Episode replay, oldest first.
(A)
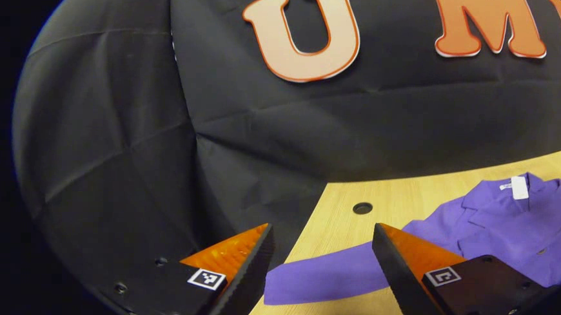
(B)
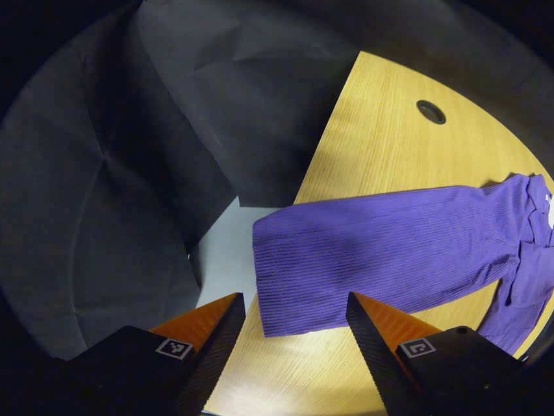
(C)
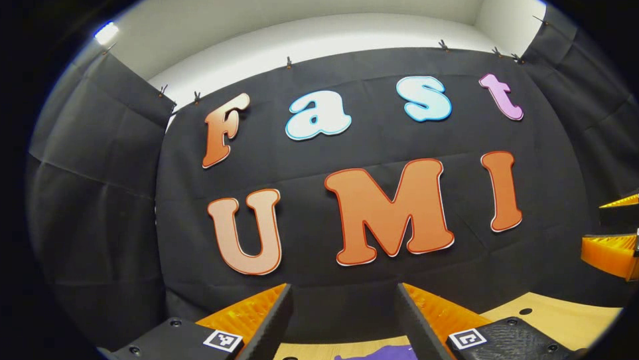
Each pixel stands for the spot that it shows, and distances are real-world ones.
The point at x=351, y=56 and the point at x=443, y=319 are 100.5 cm apart.
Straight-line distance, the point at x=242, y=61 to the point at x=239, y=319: 135.0 cm.
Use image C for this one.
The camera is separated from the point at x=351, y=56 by 78.6 cm.
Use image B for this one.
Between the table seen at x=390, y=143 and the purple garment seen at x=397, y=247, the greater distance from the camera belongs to the table.
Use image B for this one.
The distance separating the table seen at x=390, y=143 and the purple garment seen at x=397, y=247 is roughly 12.8 cm.
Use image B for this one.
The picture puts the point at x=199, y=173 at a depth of 62.6 cm.
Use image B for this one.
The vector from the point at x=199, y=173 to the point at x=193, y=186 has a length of 5.2 cm.
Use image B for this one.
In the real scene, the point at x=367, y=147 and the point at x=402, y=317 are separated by 18.1 cm, point to point.
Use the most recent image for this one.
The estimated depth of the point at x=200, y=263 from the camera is 69.4 cm.
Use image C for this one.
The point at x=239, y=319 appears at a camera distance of 8.5 cm.
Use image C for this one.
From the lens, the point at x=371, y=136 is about 66.5 cm away.
